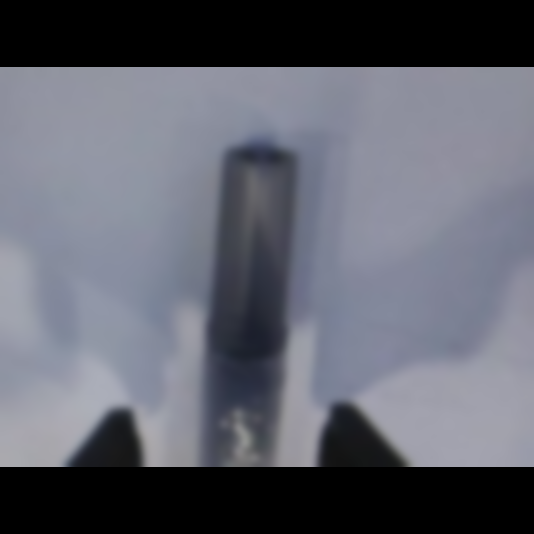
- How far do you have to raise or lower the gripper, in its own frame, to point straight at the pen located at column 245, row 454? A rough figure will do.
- 9 mm down
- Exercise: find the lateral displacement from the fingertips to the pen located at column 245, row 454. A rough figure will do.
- 4 mm right
